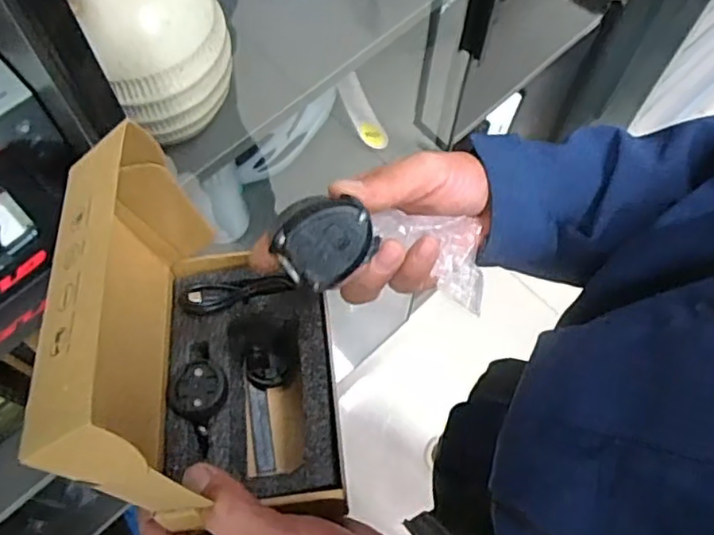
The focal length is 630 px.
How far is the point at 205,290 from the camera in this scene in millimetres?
414

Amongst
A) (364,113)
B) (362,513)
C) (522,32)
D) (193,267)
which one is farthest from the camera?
(362,513)

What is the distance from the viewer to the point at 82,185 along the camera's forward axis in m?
0.307

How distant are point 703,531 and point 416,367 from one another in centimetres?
132.3

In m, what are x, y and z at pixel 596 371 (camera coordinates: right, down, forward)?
(0.109, 0.047, 0.291)

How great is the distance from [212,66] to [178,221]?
0.472 feet

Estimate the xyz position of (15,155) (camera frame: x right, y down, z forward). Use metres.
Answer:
(-0.255, -0.083, 0.468)

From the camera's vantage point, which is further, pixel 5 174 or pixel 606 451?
pixel 5 174

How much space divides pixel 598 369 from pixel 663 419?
45 millimetres

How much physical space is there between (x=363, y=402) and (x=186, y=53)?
3.770ft

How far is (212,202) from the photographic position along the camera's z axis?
0.786 metres

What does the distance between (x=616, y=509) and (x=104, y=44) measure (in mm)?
400

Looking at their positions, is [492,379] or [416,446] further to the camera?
[416,446]

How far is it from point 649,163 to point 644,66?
1255mm

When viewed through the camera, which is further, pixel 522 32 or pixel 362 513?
pixel 362 513

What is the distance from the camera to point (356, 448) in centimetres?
142.0

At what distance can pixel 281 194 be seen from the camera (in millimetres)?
1017

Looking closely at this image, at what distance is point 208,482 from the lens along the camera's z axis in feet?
1.044

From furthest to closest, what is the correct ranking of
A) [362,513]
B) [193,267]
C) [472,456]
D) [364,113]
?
1. [362,513]
2. [364,113]
3. [472,456]
4. [193,267]

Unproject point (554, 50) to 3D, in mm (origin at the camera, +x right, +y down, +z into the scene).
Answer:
(315, -346, 1019)

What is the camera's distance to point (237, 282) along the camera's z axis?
41.7 cm

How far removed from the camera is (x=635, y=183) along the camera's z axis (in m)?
0.397

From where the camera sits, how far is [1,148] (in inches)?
18.19
